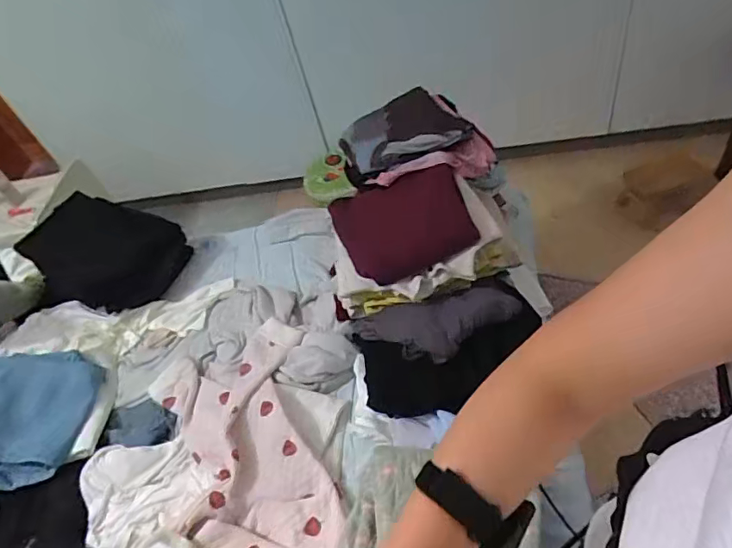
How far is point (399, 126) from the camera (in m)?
1.05
